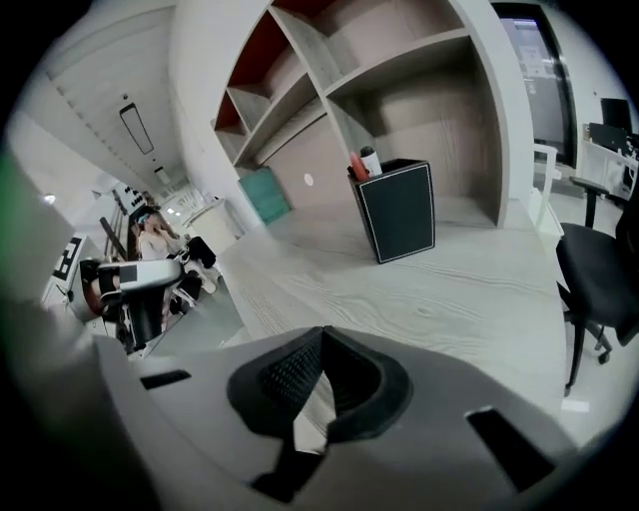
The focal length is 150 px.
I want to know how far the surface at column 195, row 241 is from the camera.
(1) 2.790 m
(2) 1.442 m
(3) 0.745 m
2
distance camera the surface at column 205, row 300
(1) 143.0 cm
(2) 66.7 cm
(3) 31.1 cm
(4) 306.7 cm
1
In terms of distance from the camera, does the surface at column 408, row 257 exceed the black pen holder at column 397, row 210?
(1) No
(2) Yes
2
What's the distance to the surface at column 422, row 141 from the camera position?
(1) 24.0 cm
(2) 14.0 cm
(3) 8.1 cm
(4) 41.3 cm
1
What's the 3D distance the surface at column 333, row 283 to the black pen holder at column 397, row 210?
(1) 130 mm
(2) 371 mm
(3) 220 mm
1
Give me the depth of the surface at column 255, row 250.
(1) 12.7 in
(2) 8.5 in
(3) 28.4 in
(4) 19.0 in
4
